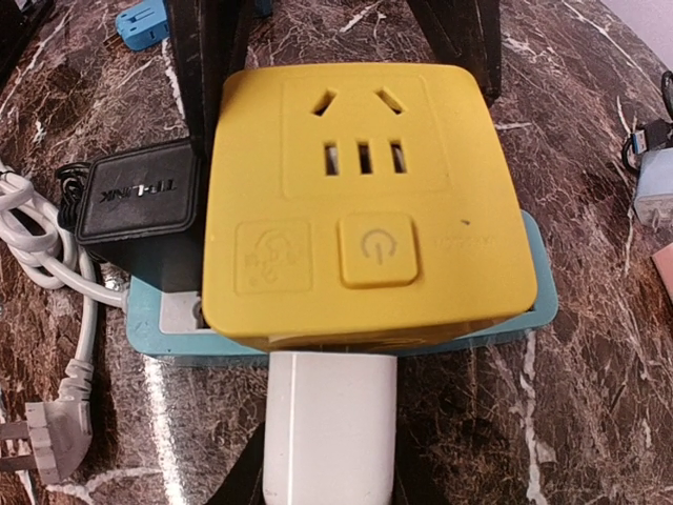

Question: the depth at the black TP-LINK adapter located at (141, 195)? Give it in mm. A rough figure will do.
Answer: 77

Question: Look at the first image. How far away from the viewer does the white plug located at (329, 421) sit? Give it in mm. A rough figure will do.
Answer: 63

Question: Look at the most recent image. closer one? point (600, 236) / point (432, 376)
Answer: point (432, 376)

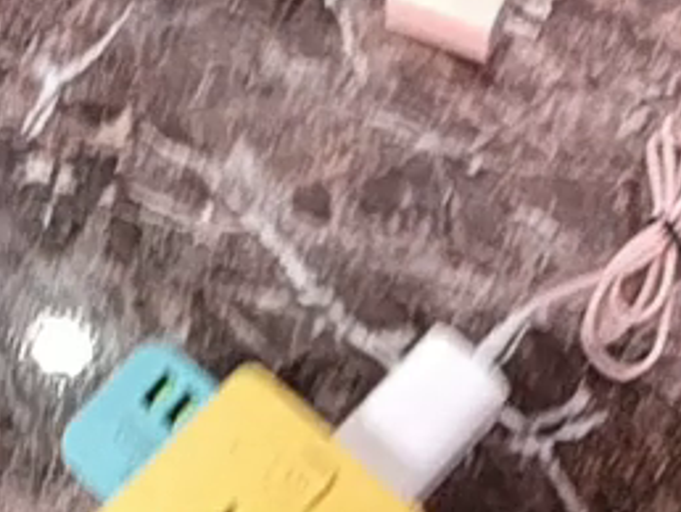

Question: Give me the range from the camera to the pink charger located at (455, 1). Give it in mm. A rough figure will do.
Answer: 332

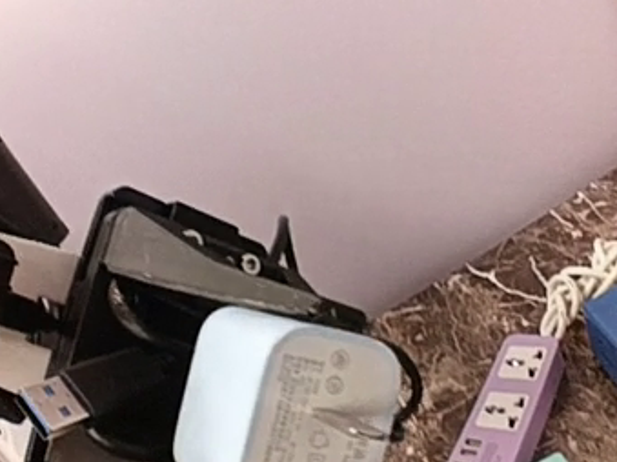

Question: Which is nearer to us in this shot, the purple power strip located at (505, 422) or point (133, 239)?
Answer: point (133, 239)

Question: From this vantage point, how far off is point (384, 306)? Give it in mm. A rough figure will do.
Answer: 703

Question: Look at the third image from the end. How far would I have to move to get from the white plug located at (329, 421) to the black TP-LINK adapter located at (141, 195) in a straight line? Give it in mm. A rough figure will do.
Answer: 65

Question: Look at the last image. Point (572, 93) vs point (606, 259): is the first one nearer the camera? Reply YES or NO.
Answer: NO

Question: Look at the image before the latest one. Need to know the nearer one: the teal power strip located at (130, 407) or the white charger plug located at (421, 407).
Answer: white charger plug

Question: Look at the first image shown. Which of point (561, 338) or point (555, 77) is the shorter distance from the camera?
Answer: point (561, 338)

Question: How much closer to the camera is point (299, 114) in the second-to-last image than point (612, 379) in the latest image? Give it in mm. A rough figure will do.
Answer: 101

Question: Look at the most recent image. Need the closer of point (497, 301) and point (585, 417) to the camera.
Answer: point (585, 417)

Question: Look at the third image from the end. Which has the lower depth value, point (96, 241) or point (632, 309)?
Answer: point (96, 241)

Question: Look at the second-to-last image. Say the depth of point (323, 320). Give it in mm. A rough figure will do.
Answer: 313

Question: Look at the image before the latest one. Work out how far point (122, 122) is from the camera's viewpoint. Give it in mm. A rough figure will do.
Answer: 349

